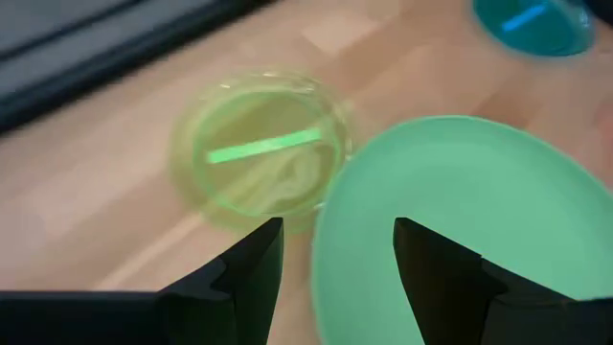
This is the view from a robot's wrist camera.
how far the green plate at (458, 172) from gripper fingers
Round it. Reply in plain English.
Measured at the fingertips, my distance to the green plate at (458, 172) is 21 cm.

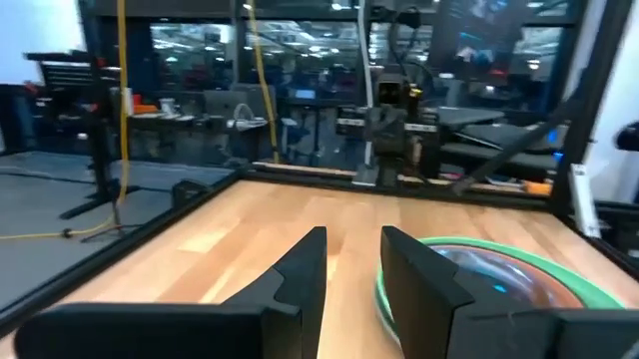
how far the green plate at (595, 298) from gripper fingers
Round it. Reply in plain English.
Measured at the fingertips, my distance to the green plate at (595, 298) is 40 cm.

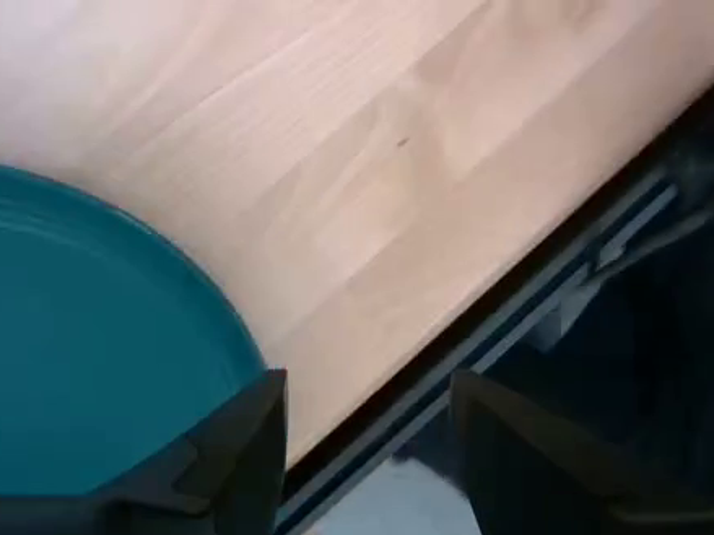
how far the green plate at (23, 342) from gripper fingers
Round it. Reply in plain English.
Measured at the fingertips, my distance to the green plate at (23, 342) is 13 cm.

